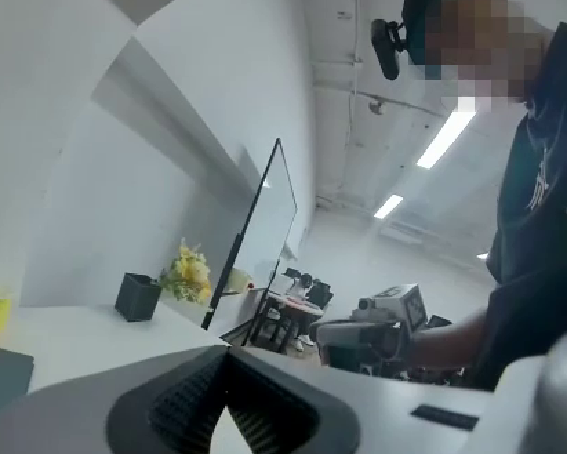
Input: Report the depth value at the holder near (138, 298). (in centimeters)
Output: 44.5 cm.
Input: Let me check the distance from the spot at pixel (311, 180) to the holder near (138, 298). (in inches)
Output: 143.3 in.
